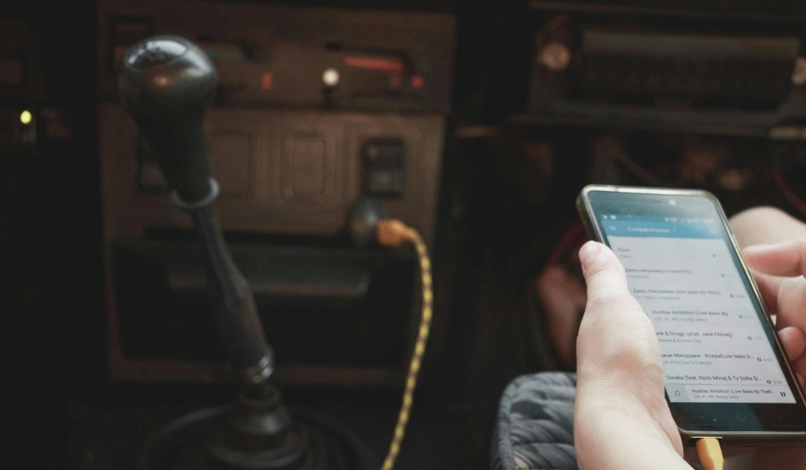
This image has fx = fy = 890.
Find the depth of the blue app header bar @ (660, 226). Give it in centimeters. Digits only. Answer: 47.3
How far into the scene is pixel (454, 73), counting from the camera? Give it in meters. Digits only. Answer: 0.685
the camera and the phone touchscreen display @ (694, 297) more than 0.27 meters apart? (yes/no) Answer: yes
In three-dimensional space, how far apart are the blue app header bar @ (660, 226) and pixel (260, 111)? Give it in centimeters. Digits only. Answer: 33.6
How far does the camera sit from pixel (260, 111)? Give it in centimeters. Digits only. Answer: 68.3
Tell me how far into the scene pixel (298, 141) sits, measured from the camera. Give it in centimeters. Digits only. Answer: 69.4
